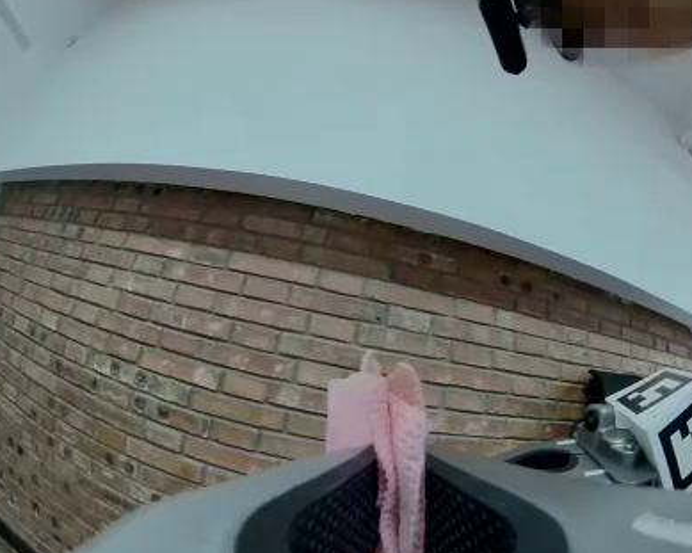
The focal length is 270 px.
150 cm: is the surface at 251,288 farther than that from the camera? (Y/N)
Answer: N
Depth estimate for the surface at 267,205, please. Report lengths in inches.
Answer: 30 in
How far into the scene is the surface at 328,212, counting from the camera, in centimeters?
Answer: 75 cm
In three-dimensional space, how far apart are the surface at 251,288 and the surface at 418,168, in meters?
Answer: 0.51 m
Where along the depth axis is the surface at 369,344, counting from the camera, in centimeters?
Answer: 63 cm
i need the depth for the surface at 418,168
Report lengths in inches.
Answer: 24 in
